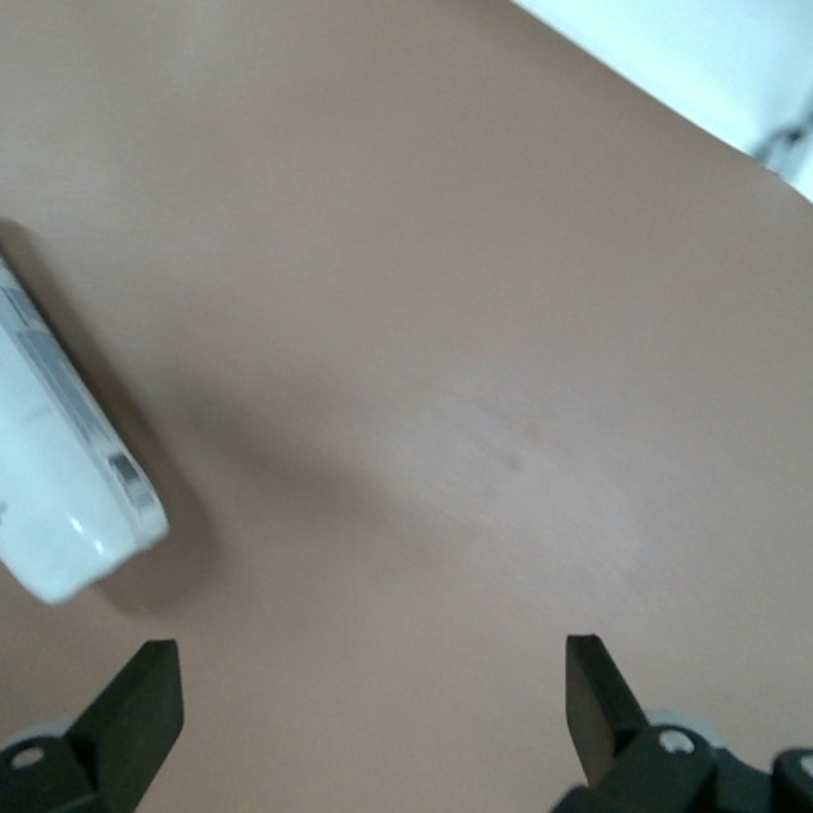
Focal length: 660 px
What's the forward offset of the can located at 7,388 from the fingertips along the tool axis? 14.6 centimetres.
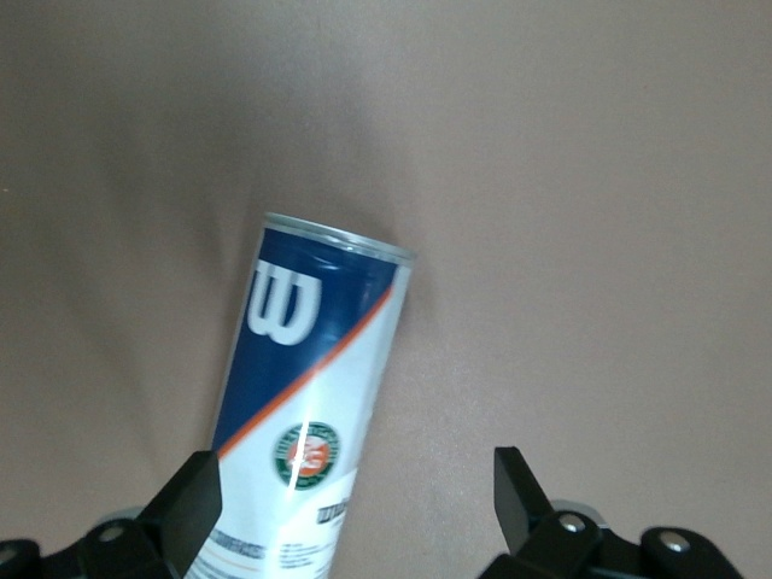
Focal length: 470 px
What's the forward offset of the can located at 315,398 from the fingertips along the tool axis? 2.6 centimetres.
